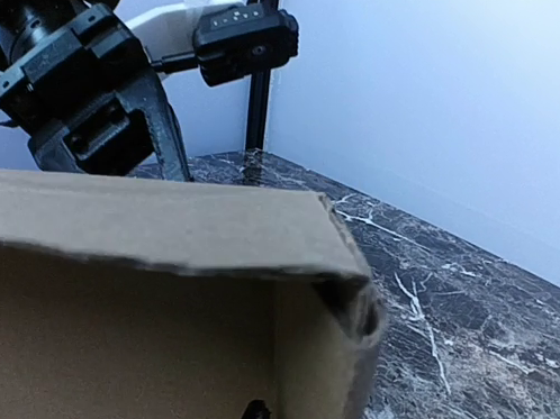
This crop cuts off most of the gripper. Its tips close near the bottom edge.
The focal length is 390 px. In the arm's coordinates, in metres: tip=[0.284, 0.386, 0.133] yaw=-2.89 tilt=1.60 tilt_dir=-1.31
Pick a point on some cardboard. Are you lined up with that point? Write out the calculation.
Cardboard: pixel (123, 311)
Spot straight below the gripper: (295, 415)
Offset right in the image ≈ -0.050 m
Offset up in the image ≈ 0.013 m
Image right, in the arm's axes = (cos(yaw), sin(yaw)) = (cos(-2.89), sin(-2.89)) = (-0.969, -0.249)
Image up, in the arm's axes = (-sin(yaw), cos(yaw)) = (0.249, -0.969)
Move = offset right × image right + offset up × image up = -0.050 × (-0.969, -0.249) + 0.013 × (0.249, -0.969) = (0.052, 0.000) m
Goal = tip + move = (0.284, 0.386) + (0.052, 0.000) = (0.336, 0.386) m
Length of the move = √(0.052² + 0.000²) = 0.052 m
Lined up (within 0.02 m)? 0.052 ≥ 0.02, so no
